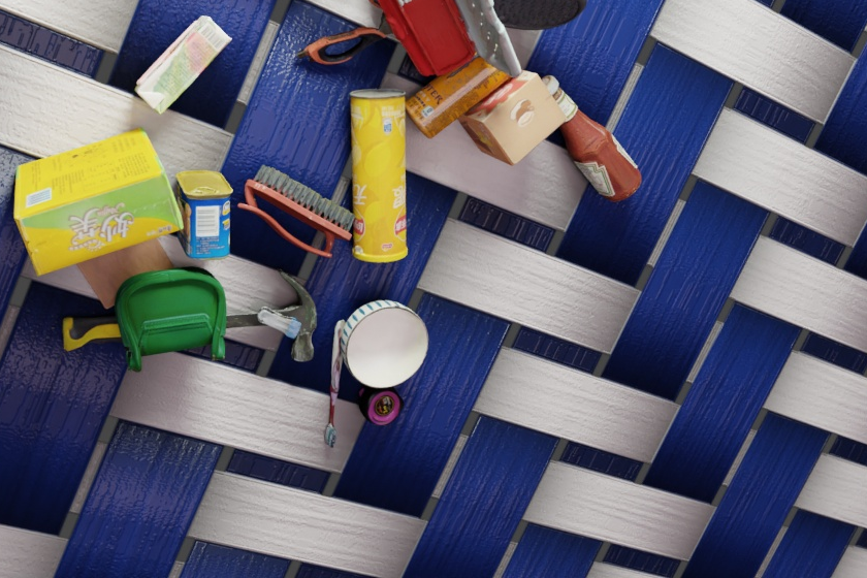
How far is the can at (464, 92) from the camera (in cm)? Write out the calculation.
Edge pixels: (414, 124), (493, 66)
Real span across the view ≈ 12.4 cm
Span in the image = √((493 - 414)² + (124 - 66)²) = 98 px
Focal length ≈ 950 px
Depth = focal length × real span / span in the image = 950 × 12.4 / 98 = 120.2 cm
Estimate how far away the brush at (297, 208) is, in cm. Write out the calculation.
Edge pixels: (246, 181), (349, 241)
Real span across the view ≈ 14.9 cm
Span in the image = √((349 - 246)² + (241 - 181)²) = 119 px
Depth = focal length × real span / span in the image = 950 × 14.9 / 119 = 118.9 cm
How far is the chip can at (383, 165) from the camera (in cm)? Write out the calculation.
Edge pixels: (377, 89), (380, 262)
Real span across the view ≈ 21.9 cm
Span in the image = √((380 - 377)² + (262 - 89)²) = 173 px
Depth = focal length × real span / span in the image = 950 × 21.9 / 173 = 120.3 cm
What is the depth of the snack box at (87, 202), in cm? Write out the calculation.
Edge pixels: (16, 224), (167, 176)
Real span across the view ≈ 17.3 cm
Span in the image = √((167 - 16)² + (224 - 176)²) = 158 px
Depth = focal length × real span / span in the image = 950 × 17.3 / 158 = 104.0 cm
